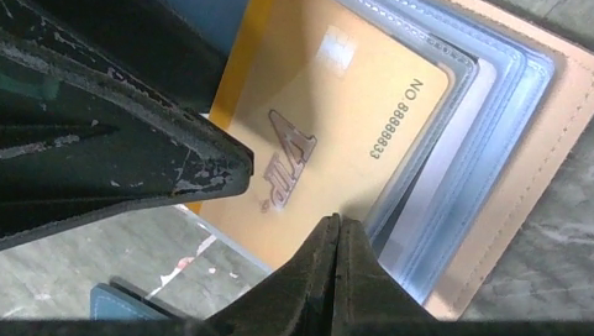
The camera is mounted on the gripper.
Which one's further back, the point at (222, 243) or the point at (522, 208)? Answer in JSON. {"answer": "point at (222, 243)"}
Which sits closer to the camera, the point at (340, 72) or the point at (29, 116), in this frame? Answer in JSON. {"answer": "point at (29, 116)"}
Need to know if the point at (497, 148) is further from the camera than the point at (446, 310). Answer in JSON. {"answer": false}
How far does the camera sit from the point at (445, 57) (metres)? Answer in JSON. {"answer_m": 0.122}
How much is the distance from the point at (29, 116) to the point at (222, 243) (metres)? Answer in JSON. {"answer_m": 0.095}
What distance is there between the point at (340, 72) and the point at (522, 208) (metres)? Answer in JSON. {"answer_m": 0.059}
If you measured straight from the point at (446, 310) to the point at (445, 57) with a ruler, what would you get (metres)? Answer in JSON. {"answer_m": 0.076}
